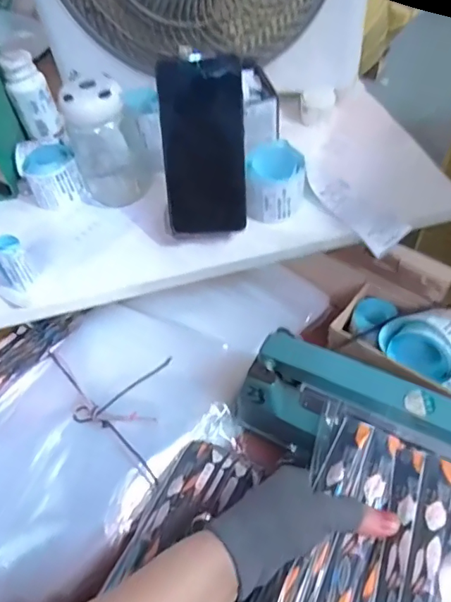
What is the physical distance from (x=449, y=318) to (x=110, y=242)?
0.357m

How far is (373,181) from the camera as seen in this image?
1.765 feet

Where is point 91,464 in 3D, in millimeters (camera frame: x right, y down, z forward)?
(-131, 160, 466)

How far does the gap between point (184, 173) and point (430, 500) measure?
13.63 inches

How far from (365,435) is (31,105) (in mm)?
542

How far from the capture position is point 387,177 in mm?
541

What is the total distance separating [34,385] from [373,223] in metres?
0.404

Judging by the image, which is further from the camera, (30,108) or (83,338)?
(30,108)

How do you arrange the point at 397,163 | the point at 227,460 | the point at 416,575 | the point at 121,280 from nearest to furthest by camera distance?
the point at 416,575, the point at 227,460, the point at 121,280, the point at 397,163

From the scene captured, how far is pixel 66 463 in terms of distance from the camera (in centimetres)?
47.1

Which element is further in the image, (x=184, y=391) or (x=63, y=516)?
(x=184, y=391)

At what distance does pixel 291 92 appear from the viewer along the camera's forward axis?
2.012ft

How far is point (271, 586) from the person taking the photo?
0.340 metres

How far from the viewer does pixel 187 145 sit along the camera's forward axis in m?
0.447

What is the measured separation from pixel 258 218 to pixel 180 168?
101 millimetres

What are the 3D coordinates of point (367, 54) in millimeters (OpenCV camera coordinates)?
(474, -822, 1591)

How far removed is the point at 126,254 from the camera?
1.681 ft

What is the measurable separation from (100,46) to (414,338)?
50.3cm

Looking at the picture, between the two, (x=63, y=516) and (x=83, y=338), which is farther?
(x=83, y=338)

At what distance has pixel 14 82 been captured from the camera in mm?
567

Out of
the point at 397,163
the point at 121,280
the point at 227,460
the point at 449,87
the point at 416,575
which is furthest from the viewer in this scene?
the point at 449,87

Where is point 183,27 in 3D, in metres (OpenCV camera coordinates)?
(-0.048, -0.315, 0.550)

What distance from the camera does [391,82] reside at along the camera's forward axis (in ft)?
5.796
